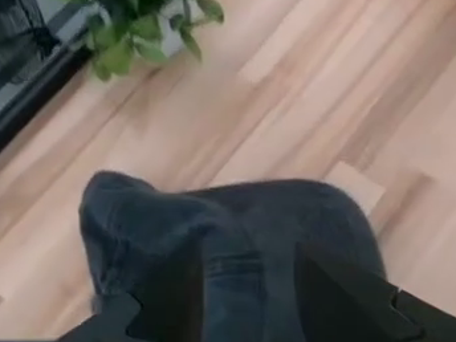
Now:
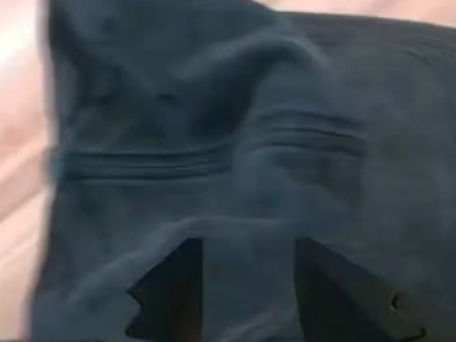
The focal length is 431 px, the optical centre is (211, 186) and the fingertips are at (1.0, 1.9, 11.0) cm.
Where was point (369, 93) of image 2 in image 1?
[262, 235]
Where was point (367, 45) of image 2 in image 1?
[259, 206]
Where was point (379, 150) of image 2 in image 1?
[269, 270]
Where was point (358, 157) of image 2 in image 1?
[259, 272]
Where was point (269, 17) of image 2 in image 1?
[202, 207]
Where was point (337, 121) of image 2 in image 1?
[244, 259]
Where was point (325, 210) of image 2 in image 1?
[247, 309]
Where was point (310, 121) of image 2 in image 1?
[230, 262]
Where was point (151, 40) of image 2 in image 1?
[141, 231]
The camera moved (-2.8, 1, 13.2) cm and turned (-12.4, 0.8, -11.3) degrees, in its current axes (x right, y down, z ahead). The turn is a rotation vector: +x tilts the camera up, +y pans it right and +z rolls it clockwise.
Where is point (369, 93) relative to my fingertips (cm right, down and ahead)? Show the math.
In image 1: (262, 235)
Lens distortion: small
Corrected for the turn = (262, 235) rotated by (12.4, -0.8, 11.3) degrees = (254, 150)
Parallax in x = 254 − 369 = -115 px
Pixels from centre = 254 − 211 = 43 px
Depth = (focal length × move right − pixels from centre × move ahead) / parallax = (431 × (-2.8) − 43 × 13.2) / (-115) = (-1206.8 − 567.6) / (-115) = -1774.4 / (-115) = 15.4 cm
Right of the camera = (x − centre x) × depth / focal length = (369 − 211) × 15.4 / 431 = 5.6 cm
Down from the camera = (y − centre y) × depth / focal length = (93 − 186) × 15.4 / 431 = -3.3 cm
From the fingertips = (right, down, depth) − fingertips = (5.6, -3.3, 15.4) − (1.0, 1.9, 11.0) = (4.6, -5.2, 4.4) cm
Between the fingers? no
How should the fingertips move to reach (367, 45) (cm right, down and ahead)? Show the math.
In image 1: (259, 206)
Lens distortion: small
Corrected for the turn = (259, 206) rotated by (12.4, -0.8, 11.3) degrees = (258, 121)
Parallax in x = 258 − 367 = -109 px
Pixels from centre = 258 − 211 = 47 px
Depth = (focal length × move right − pixels from centre × move ahead) / parallax = (431 × (-2.8) − 47 × 13.2) / (-109) = (-1206.8 − 620.4) / (-109) = -1827.2 / (-109) = 16.8 cm
Right of the camera = (x − centre x) × depth / focal length = (367 − 211) × 16.8 / 431 = 6.1 cm
Down from the camera = (y − centre y) × depth / focal length = (45 − 186) × 16.8 / 431 = -5.5 cm
From the fingertips = (right, down, depth) − fingertips = (6.1, -5.5, 16.8) − (1.0, 1.9, 11.0) = (5.1, -7.4, 5.8) cm
Between the fingers? no
